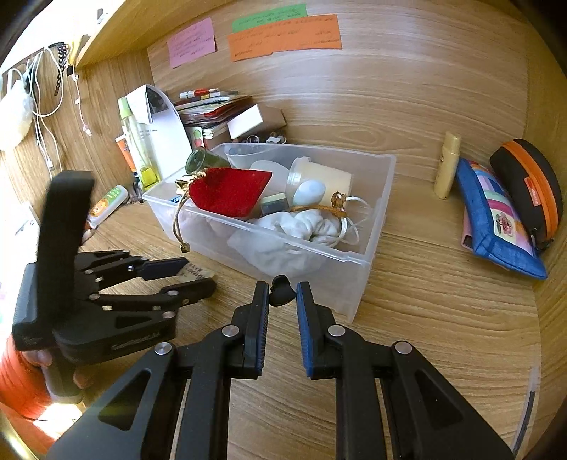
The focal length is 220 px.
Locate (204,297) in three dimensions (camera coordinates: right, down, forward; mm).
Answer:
(-66, 55, 180)

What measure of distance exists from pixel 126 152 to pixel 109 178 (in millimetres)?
74

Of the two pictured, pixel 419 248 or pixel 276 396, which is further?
pixel 419 248

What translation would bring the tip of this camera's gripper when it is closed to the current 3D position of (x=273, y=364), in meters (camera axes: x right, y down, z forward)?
(-0.006, 0.062, 0.016)

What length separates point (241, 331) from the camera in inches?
3.15

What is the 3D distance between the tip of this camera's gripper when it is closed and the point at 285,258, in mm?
31

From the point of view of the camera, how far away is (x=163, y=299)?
0.438ft

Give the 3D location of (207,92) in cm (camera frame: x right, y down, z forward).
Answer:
(-14.0, -27.7, 34.3)

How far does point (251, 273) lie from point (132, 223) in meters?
0.267

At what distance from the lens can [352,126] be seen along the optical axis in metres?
0.312

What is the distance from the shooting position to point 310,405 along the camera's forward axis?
0.384 ft

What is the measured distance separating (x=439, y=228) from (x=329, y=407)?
9.31 inches

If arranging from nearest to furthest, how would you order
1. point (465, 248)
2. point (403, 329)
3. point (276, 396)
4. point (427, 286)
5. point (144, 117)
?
point (276, 396) → point (403, 329) → point (427, 286) → point (465, 248) → point (144, 117)

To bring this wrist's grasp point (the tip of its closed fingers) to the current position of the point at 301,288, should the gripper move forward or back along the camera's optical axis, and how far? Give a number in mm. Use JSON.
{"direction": "back", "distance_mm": 19}

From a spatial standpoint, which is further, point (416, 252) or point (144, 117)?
point (144, 117)

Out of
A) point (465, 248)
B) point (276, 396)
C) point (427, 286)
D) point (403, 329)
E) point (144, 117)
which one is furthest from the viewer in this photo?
point (144, 117)

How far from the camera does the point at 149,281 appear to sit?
220mm

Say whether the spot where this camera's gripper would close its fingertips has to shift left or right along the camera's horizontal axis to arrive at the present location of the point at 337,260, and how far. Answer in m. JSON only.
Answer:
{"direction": "right", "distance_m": 0.031}

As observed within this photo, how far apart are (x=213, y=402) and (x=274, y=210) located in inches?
6.30

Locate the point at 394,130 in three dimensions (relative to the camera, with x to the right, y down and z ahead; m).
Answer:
(0.180, -0.164, 0.281)

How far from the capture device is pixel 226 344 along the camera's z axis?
71 mm

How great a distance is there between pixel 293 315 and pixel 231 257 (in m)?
0.078

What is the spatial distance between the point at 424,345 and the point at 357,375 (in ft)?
0.422

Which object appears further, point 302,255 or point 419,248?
point 419,248

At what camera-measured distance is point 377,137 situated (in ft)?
0.998

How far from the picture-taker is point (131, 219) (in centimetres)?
33.2

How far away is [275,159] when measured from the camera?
289 millimetres
